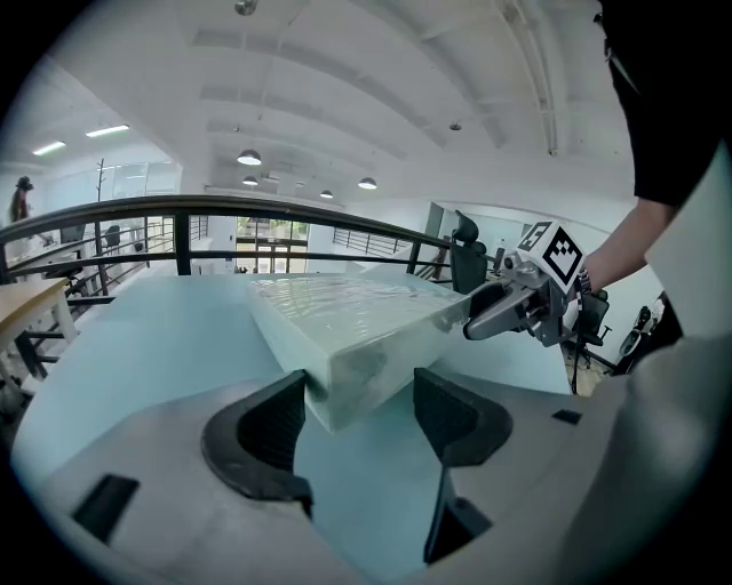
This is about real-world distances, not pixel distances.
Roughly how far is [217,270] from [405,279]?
307.75 inches

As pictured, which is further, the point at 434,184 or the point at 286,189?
the point at 286,189

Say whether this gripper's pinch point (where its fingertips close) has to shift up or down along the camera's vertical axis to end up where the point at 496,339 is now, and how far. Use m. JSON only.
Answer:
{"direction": "down", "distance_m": 0.081}

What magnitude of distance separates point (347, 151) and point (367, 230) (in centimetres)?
516.4

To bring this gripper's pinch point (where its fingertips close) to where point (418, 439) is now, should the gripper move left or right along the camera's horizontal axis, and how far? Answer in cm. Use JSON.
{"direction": "right", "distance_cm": 5.1}

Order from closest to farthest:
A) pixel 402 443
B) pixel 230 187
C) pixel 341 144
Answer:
pixel 402 443 < pixel 341 144 < pixel 230 187

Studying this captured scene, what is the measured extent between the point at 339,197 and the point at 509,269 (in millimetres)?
7599

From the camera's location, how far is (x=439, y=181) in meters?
3.91

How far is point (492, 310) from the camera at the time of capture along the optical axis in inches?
6.97

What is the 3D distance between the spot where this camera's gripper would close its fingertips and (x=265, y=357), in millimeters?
183

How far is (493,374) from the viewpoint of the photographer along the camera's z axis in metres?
0.25

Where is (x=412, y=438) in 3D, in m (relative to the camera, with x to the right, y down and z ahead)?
(0.053, 0.158, 0.144)

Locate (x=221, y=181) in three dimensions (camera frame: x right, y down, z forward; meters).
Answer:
(-5.018, -3.829, 4.511)

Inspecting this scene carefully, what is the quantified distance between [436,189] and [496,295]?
4.95 meters

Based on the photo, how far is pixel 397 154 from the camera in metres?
4.31

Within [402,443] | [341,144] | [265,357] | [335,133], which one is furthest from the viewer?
[341,144]

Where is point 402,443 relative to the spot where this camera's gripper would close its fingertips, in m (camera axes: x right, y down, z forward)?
(0.032, 0.105, 0.028)

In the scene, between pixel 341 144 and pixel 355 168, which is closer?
pixel 341 144

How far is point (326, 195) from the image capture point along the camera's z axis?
20.454 ft

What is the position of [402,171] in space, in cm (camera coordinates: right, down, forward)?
(124.3, -366.3, 474.5)

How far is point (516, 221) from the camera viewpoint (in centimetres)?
379.5

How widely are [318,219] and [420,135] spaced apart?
4523mm

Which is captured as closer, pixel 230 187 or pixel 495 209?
pixel 495 209

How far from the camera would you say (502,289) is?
0.717 ft

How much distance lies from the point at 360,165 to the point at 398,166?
1310 mm

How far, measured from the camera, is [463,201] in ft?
11.57

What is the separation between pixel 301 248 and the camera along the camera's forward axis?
26.050 ft
